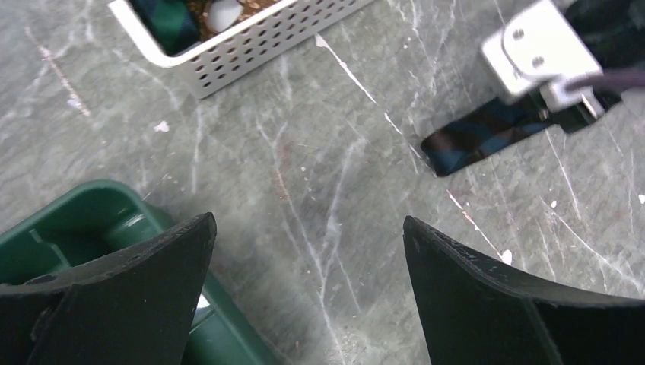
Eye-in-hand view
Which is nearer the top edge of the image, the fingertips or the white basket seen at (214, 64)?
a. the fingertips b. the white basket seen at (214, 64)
b
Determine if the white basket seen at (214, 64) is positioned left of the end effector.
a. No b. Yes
b
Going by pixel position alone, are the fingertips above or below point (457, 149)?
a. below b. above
a
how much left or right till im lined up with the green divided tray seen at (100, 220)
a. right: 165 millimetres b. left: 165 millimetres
b
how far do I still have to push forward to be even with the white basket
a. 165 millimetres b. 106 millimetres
a
